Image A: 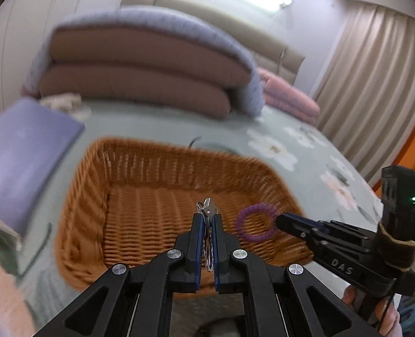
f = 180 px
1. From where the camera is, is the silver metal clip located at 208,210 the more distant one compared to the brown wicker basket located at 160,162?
No.
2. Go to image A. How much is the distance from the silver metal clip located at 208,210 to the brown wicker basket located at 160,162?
13.1cm.
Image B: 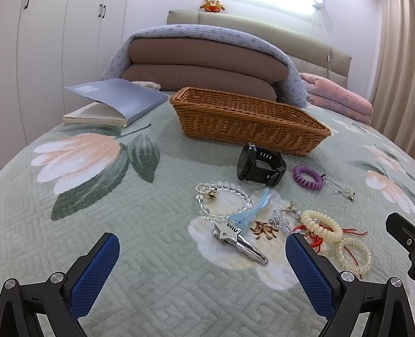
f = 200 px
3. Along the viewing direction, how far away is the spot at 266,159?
28.6cm.
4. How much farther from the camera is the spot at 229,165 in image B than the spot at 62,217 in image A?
17.0cm.
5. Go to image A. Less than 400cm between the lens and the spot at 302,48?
Yes.
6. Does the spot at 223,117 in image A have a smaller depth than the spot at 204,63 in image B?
Yes.
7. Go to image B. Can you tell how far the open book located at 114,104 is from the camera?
35.5cm.
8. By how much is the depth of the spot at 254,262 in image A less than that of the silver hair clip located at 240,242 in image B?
8.6cm.
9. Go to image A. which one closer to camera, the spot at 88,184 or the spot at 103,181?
The spot at 88,184.
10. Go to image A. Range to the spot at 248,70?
51.5cm.
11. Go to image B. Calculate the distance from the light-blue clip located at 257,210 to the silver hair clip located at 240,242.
4.3cm.
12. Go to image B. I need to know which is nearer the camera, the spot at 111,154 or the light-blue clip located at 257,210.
The light-blue clip located at 257,210.
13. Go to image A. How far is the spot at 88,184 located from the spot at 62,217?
5.3cm.
